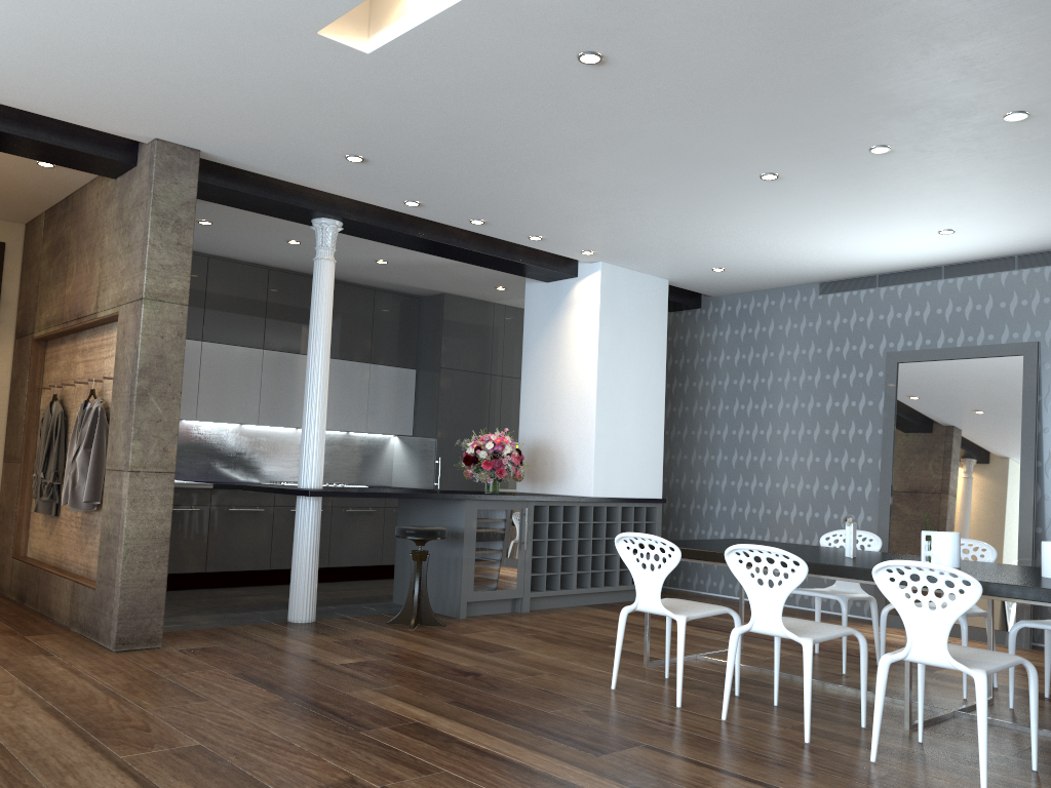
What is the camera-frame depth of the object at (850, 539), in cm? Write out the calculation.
Opposite edges: (850, 515), (851, 558)
Actual span across the line of sight: about 23.9 cm
Apparent span = sqrt((851 - 850)^2 + (558 - 515)^2) = 43 px
Focal length: about 910 px
Distance from the camera = focal length * actual span / apparent span = 910 * 23.9 / 43 = 505.8 cm
